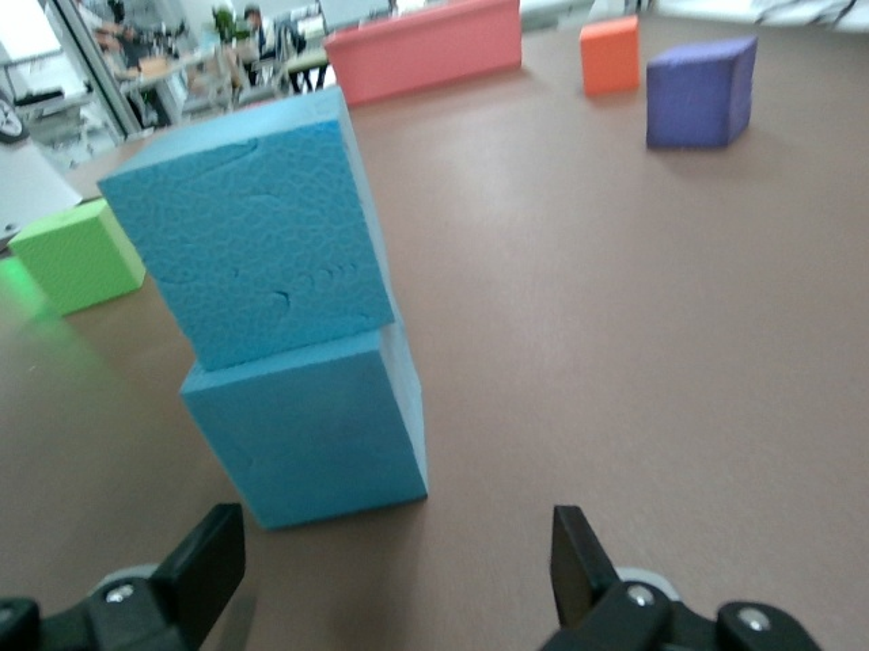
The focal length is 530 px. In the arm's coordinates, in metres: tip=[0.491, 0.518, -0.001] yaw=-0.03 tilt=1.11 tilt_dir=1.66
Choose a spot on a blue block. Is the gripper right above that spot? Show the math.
Blue block: pixel (312, 427)
Going straight down, the gripper lands at: (410, 534)
Error right in the image ~ -0.020 m
Error up in the image ~ 0.013 m
Image right, in the arm's axes = (cos(yaw), sin(yaw)) = (cos(-0.03), sin(-0.03)) = (1.000, -0.030)
Image up, in the arm's axes = (-sin(yaw), cos(yaw)) = (0.030, 1.000)
Move = error right * image right + error up * image up = -0.020 * (1.000, -0.030) + 0.013 * (0.030, 1.000) = (-0.020, 0.014) m
New position = tip + move = (0.491, 0.518) + (-0.020, 0.014) = (0.471, 0.532) m
Distance to move = sqrt((-0.020)**2 + 0.014**2) = 0.024 m
Lined up (within 0.02 m)? 0.024 >= 0.02, so no
